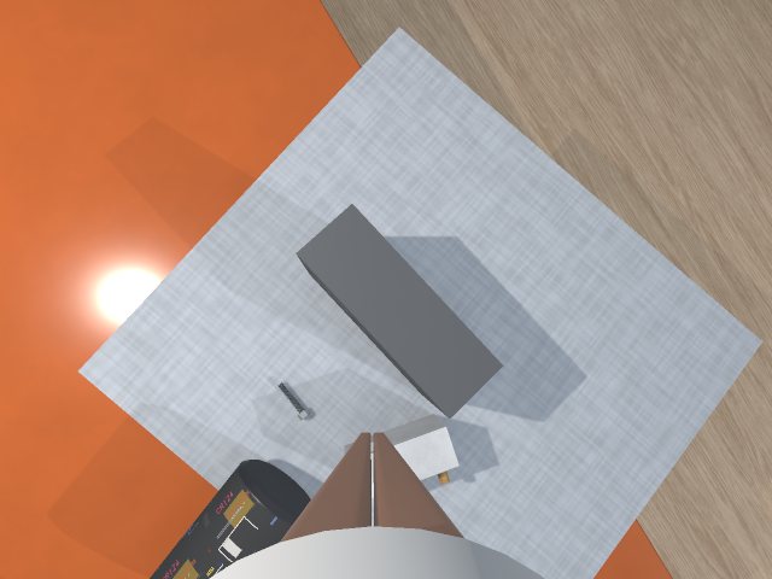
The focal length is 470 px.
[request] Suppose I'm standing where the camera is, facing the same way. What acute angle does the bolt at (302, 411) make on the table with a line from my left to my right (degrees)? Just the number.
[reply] 51
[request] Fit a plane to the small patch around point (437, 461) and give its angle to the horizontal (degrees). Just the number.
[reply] 0
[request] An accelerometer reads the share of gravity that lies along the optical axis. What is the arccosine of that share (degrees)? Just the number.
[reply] 7
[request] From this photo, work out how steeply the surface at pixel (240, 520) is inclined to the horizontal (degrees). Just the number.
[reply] 20
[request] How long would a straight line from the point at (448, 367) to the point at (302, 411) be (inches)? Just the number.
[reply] 6.0
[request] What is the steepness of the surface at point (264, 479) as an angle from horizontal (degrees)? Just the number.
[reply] 90
